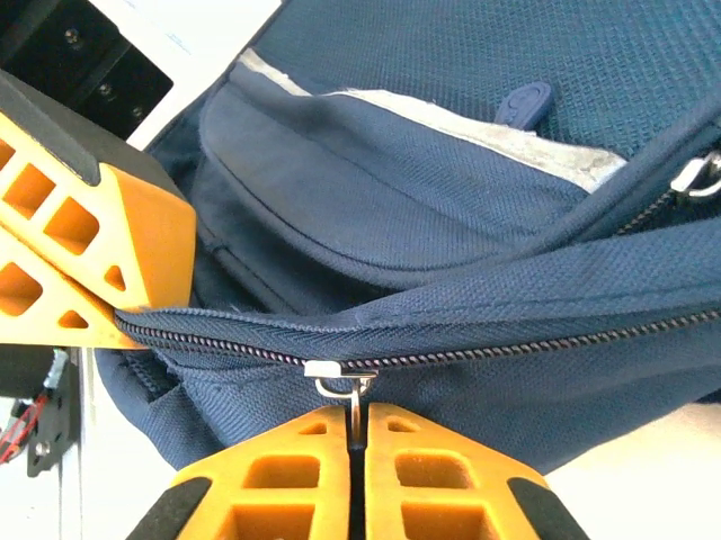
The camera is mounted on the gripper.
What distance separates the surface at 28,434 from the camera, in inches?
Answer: 16.6 inches from the camera.
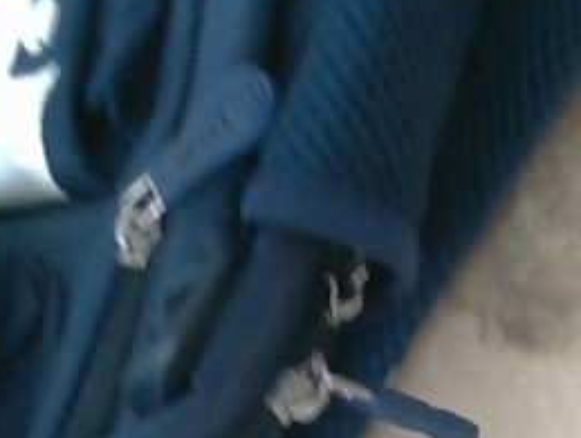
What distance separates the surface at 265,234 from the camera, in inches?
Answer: 5.9 inches from the camera.
